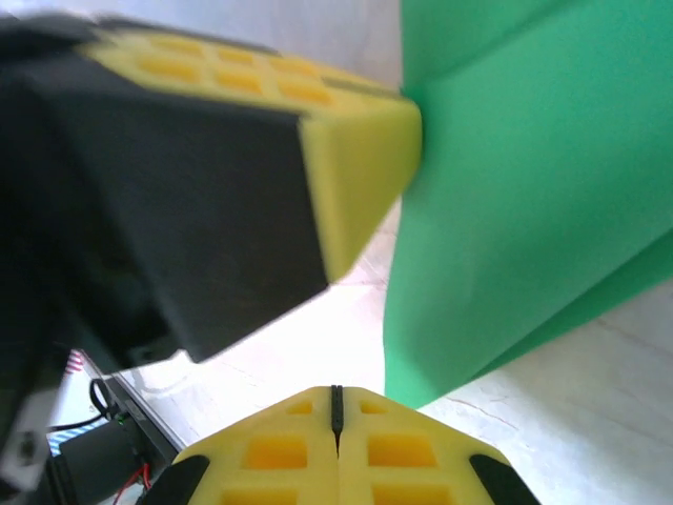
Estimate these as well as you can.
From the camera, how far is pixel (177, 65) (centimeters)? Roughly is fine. The depth is 7 cm.
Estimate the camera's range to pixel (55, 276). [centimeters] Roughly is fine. I'd estimate 7 cm.
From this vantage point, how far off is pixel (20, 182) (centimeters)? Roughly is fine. 6 cm.
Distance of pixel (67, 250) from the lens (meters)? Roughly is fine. 0.07 m.
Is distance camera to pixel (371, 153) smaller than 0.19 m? Yes.
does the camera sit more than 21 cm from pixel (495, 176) No.
